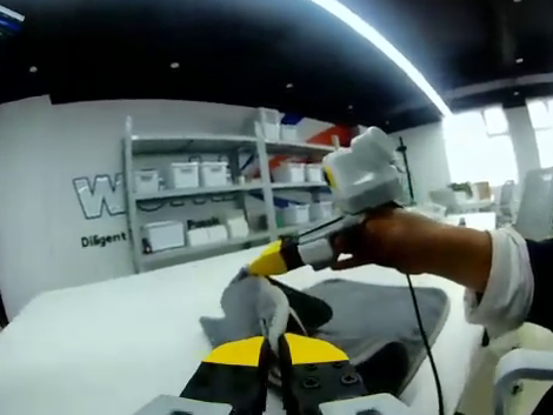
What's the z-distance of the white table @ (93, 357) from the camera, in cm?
27.2 cm.
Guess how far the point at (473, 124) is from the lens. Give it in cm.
393.8 cm.
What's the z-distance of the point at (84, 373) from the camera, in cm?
22.3 cm.
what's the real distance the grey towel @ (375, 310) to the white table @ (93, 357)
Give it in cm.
49.0 cm.
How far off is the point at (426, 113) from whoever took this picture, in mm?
4562 mm.
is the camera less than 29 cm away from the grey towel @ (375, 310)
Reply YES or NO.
NO.
